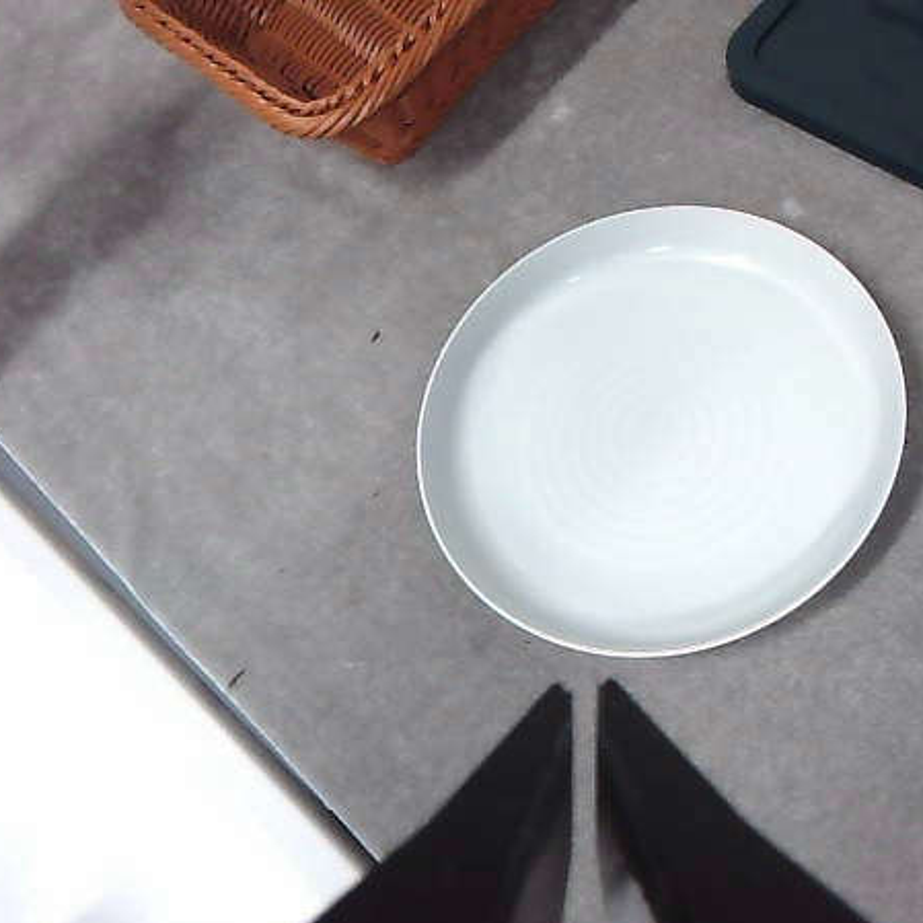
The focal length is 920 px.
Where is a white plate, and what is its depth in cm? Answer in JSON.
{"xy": [660, 430], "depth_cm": 36.2}
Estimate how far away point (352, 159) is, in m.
0.46
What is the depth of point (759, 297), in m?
0.37
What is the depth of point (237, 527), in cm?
40.1
